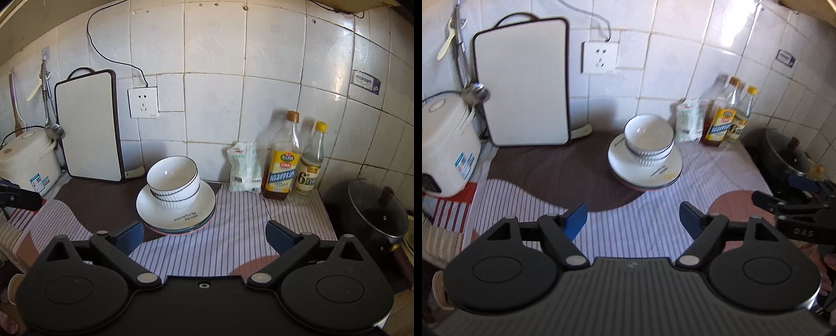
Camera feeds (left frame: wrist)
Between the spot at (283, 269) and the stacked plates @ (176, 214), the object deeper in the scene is the stacked plates @ (176, 214).
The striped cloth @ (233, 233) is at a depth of forty-four centimetres.
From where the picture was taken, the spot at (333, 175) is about fifty-four centimetres away.
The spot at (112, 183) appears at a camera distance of fifty-eight centimetres.
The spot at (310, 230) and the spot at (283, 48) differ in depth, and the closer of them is the spot at (283, 48).
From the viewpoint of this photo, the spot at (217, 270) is thirty-six centimetres away.
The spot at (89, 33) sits thirty-six centimetres from the camera.
